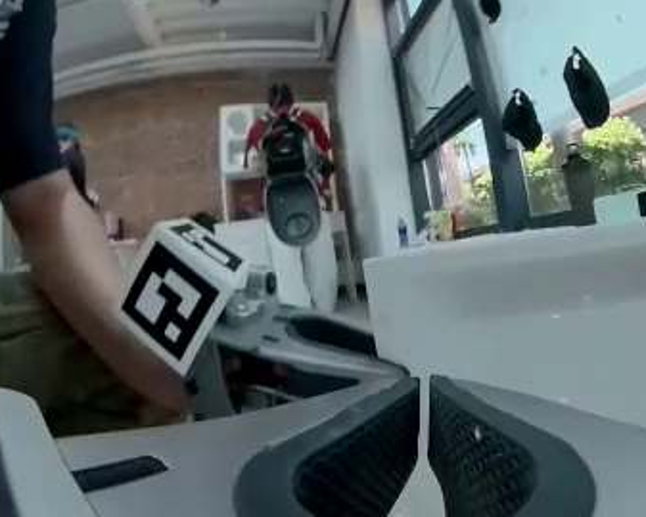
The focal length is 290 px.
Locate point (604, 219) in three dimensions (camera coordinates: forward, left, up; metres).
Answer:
(0.469, -0.655, 0.090)

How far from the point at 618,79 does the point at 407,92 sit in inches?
62.38

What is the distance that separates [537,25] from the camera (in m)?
0.683

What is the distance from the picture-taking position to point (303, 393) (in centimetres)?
18.0

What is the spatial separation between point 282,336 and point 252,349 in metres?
0.029

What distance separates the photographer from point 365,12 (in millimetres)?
1952

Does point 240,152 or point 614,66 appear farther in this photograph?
point 240,152

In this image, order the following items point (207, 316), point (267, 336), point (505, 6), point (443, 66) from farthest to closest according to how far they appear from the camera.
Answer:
1. point (443, 66)
2. point (505, 6)
3. point (267, 336)
4. point (207, 316)

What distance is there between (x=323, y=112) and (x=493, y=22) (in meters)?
2.051

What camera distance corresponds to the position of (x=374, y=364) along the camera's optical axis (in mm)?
180

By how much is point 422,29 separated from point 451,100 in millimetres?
712

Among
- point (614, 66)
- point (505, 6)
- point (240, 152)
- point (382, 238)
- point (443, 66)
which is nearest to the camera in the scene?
point (614, 66)

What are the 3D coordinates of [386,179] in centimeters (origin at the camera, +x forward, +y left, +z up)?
(194.4, -42.0, 55.6)

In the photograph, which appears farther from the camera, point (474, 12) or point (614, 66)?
point (474, 12)

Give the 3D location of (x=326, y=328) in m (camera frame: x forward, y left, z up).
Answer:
(0.256, -0.002, -0.061)

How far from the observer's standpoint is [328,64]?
9.792ft

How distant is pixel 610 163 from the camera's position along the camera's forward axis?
1.820ft

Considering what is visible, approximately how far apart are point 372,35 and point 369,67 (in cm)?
33.3

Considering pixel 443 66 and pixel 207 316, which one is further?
pixel 443 66

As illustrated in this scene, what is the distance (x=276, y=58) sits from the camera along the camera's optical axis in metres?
2.821

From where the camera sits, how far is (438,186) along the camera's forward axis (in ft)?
5.620

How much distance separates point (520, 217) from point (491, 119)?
440 mm

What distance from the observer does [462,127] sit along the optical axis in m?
1.302
